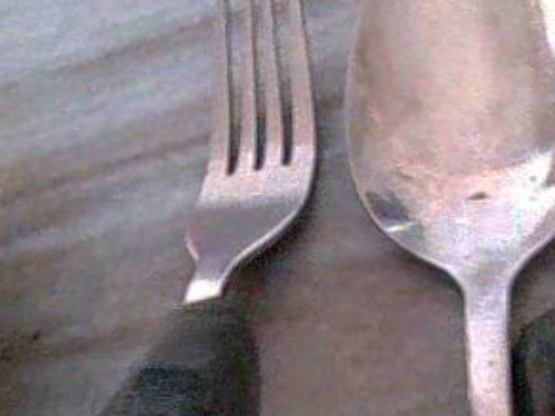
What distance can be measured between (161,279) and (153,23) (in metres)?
0.075

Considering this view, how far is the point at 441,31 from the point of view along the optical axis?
130mm

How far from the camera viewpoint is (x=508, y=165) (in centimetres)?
11.2

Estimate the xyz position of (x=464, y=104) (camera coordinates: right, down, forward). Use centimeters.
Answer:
(2.8, -1.6, 11.8)

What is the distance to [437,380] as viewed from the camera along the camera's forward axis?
103mm

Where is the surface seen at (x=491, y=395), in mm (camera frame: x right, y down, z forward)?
(27, 24, 96)

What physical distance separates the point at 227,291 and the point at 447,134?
0.138ft

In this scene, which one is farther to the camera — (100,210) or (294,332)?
(100,210)

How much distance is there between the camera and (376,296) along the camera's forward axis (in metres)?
0.116

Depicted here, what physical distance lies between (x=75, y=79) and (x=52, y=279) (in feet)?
0.192

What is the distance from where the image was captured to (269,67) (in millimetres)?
157

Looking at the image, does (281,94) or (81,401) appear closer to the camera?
(81,401)

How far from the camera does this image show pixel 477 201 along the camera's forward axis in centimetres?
11.1

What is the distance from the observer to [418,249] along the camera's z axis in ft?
0.367

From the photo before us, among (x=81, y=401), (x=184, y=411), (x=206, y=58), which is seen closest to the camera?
(x=184, y=411)

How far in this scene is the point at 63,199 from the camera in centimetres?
16.3

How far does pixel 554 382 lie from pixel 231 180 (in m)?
0.069

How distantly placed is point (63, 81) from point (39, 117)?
1.1cm

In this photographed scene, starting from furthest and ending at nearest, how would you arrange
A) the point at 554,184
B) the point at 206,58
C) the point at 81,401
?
the point at 206,58 > the point at 81,401 > the point at 554,184

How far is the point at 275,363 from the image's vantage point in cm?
11.6

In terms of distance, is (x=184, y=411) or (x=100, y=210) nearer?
(x=184, y=411)

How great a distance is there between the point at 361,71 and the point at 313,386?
5.5 centimetres

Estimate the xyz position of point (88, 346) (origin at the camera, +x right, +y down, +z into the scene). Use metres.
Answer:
(-0.033, 0.024, 0.136)
